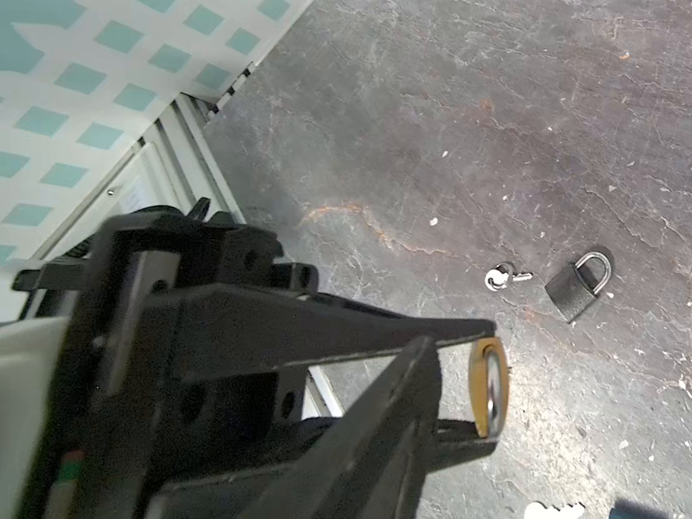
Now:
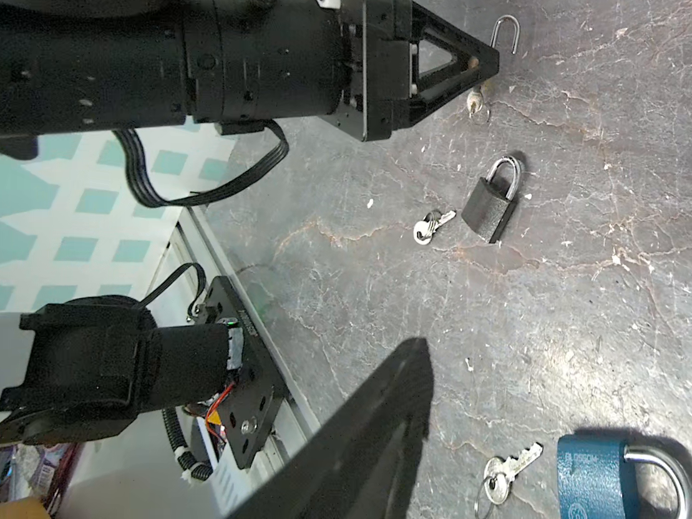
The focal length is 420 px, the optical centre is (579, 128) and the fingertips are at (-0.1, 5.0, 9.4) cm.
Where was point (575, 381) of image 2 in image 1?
[624, 466]
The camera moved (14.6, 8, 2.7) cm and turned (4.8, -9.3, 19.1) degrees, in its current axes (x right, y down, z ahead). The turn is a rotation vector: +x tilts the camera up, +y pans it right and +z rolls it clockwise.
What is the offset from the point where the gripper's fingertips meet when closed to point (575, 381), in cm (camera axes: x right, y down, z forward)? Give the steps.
Match in image 1: (624, 466)
Lens distortion: small
With the camera's turn undone = (624, 466) rotated by (-4.8, 9.3, -19.1) degrees = (831, 499)
Parallax in x = 831 - 575 = 256 px
Pixels from centre = 831 - 579 = 252 px
Depth = (focal length · move right - pixels from centre · move ahead) / parallax = (420 · 14.6 - 252 · 2.7) / 256 = (6132 - 680.4) / 256 = 5451.6 / 256 = 21.3 cm
Right of the camera ≈ -0.2 cm
Down from the camera ≈ 12.0 cm
From the fingertips = (right, down, depth) - fingertips = (-0.2, 12.0, 21.3) - (-0.1, 5.0, 9.4) = (-0.1, 7.0, 11.9) cm
If I closed now, would that point be between the fingertips? no
